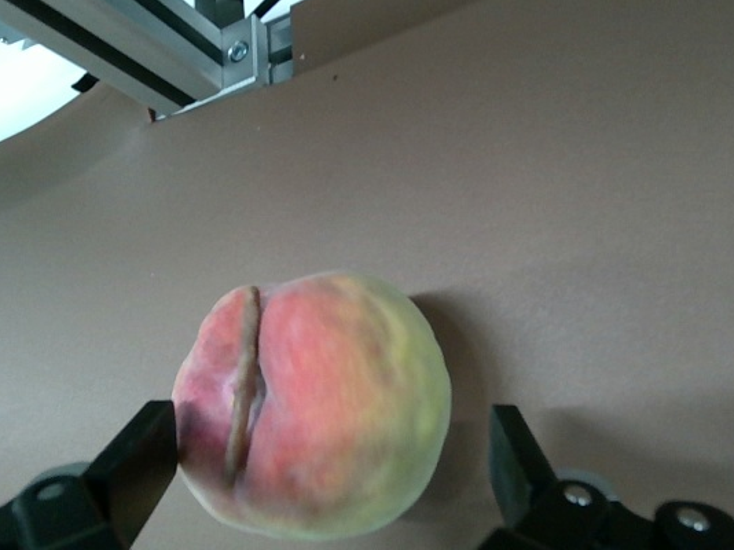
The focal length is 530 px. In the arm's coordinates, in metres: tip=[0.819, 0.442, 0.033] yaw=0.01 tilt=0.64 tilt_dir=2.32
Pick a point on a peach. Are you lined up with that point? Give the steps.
Peach: pixel (315, 426)
Spot straight below the gripper: (338, 415)
Gap right in the image ≈ 0.011 m (measured parallel to the ground, though from here the point appears left of the landing spot)
Gap up in the image ≈ -0.003 m
Image right, in the arm's axes = (cos(yaw), sin(yaw)) = (cos(0.01), sin(0.01)) = (1.000, 0.010)
Image up, in the arm's axes = (-sin(yaw), cos(yaw)) = (-0.010, 1.000)
Move = gap right × image right + gap up × image up = 0.011 × (1.000, 0.010) + (-0.003) × (-0.010, 1.000) = (0.011, -0.003) m
Goal = tip + move = (0.819, 0.442) + (0.011, -0.003) = (0.830, 0.439) m
Length of the move = √(0.011² + (-0.003)²) = 0.011 m
Lined up (within 0.02 m)? 0.011 < 0.02, so yes
